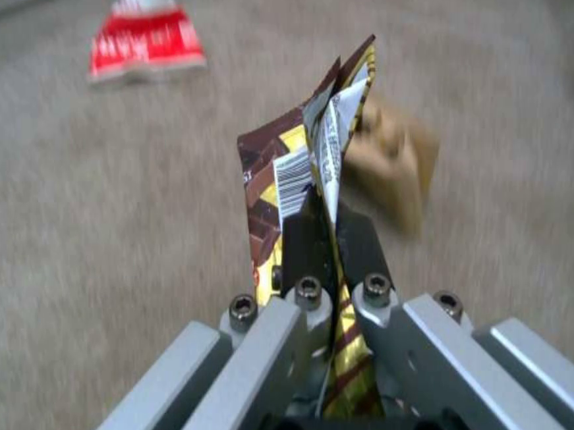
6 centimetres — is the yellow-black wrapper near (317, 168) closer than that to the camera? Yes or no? no
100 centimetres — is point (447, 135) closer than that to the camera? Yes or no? yes
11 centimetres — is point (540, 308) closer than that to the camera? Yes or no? no
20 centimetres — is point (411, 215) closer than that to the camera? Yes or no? no
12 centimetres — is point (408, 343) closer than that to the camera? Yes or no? yes
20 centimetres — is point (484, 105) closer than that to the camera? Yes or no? no
